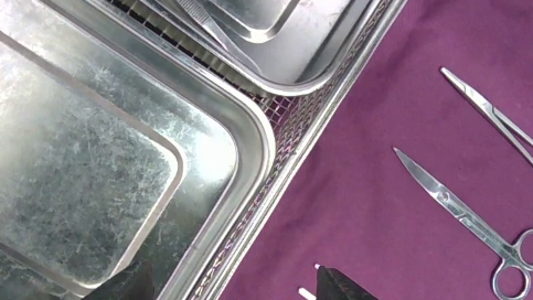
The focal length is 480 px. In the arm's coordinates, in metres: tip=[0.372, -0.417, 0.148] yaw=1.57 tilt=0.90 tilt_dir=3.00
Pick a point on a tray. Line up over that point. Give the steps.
Tray: at (11, 152)
Going straight down, the gripper lands at: (206, 257)
Error right in the picture: about -0.096 m
Error up in the picture: about 0.052 m
Picture right, in the arm's axes = (cos(yaw), sin(yaw)) = (cos(1.57), sin(1.57)) = (0.001, 1.000)
Picture up, in the arm's axes = (-sin(yaw), cos(yaw)) = (-1.000, 0.001)
Move = error right * picture right + error up * picture up = -0.096 * (0.001, 1.000) + 0.052 * (-1.000, 0.001) = (-0.052, -0.096) m
Target = tip + move = (0.372, -0.417) + (-0.052, -0.096) = (0.320, -0.513) m
Distance to move = sqrt((-0.052)^2 + (-0.096)^2) = 0.109 m
Lined up to begin with (within 0.02 m)? 0.109 >= 0.02, so no
